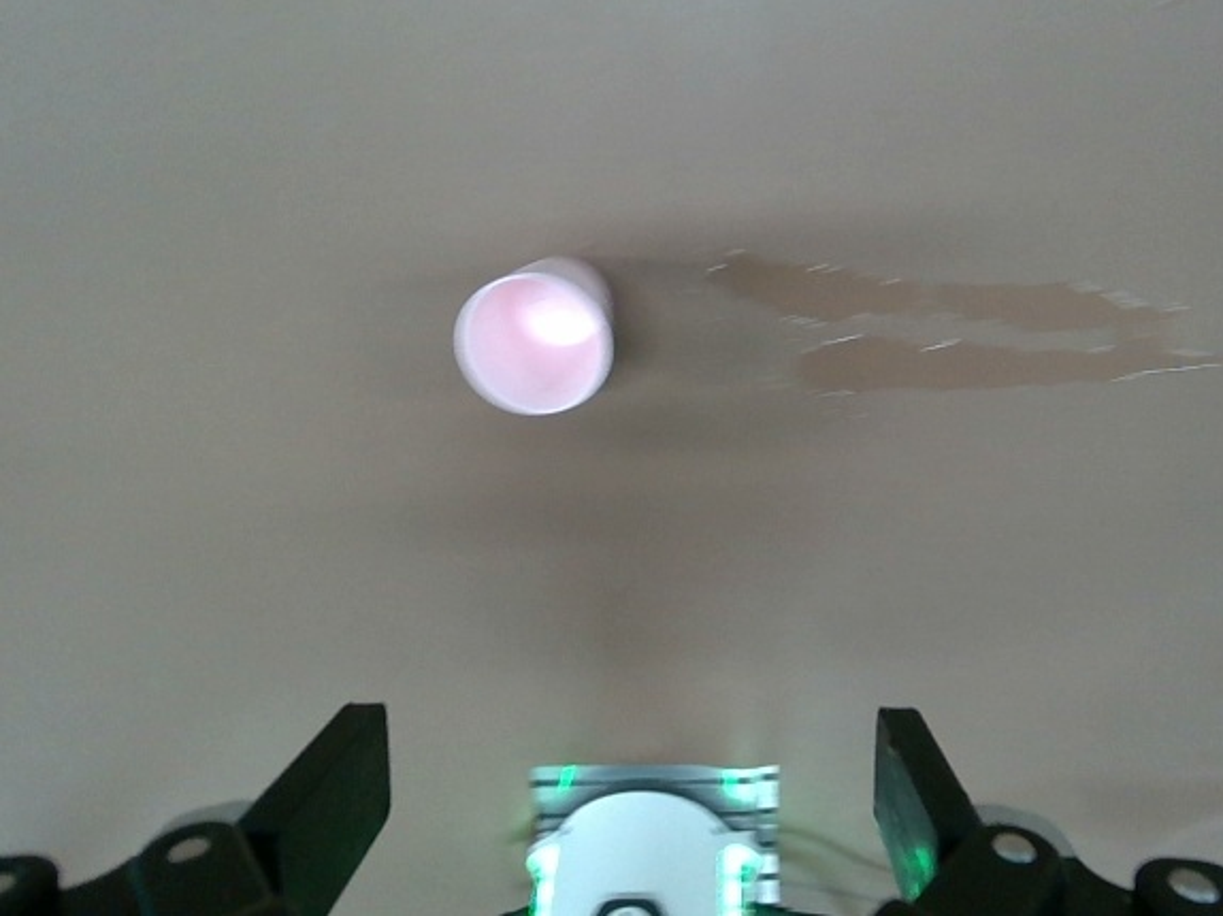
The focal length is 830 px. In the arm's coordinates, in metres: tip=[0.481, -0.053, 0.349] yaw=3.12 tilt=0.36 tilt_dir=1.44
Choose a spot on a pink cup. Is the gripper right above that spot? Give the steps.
Pink cup: at (533, 331)
Going straight down, the gripper lands at: (692, 255)
Offset right in the image: about -0.096 m
Offset up in the image: about -0.042 m
Image right, in the arm's axes = (cos(yaw), sin(yaw)) = (cos(3.12), sin(3.12)) = (-1.000, 0.022)
Image up, in the arm's axes = (-sin(yaw), cos(yaw)) = (-0.022, -1.000)
Move = offset right * image right + offset up * image up = -0.096 * (-1.000, 0.022) + (-0.042) * (-0.022, -1.000) = (0.097, 0.040) m
Goal = tip + move = (0.481, -0.053) + (0.097, 0.040) = (0.578, -0.013) m
Length of the move = sqrt(0.097^2 + 0.040^2) = 0.105 m
Lined up (within 0.02 m)? 0.105 >= 0.02, so no
